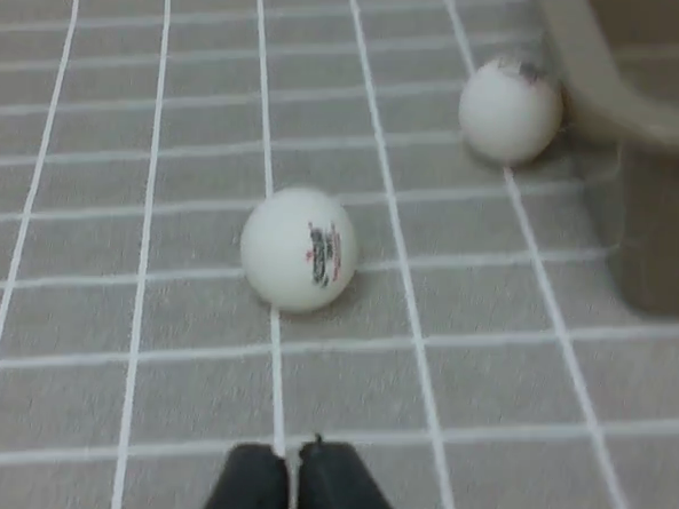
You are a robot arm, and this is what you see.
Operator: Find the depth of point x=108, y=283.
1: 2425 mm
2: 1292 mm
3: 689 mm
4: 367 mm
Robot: 4: 367 mm
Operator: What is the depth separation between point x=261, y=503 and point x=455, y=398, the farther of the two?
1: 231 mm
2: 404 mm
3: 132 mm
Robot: 1: 231 mm
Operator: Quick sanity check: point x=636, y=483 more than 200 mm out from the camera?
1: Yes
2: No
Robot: 1: Yes
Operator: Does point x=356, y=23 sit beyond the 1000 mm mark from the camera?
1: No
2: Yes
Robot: 1: No
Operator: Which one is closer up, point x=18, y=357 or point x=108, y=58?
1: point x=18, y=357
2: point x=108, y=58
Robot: 1: point x=18, y=357
